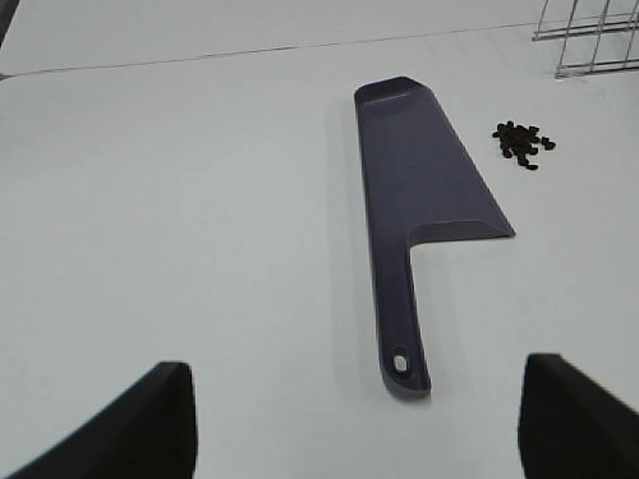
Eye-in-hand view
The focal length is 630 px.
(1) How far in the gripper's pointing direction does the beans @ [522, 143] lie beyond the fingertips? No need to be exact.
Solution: 42 cm.
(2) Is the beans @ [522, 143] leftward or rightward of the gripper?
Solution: Right, no doubt.
